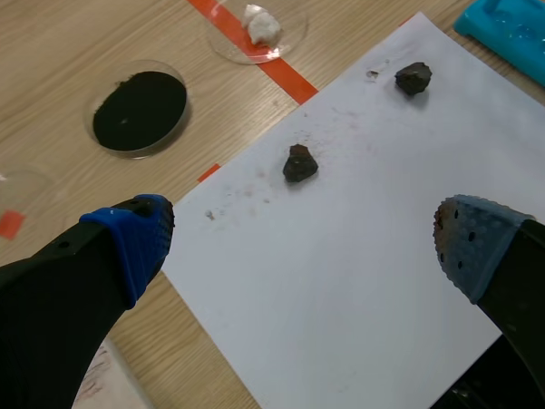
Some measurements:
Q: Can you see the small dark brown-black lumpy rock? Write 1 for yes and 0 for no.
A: 1
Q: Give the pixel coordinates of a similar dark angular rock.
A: x=413, y=78
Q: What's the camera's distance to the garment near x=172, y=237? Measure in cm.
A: The camera can't see the garment from here.
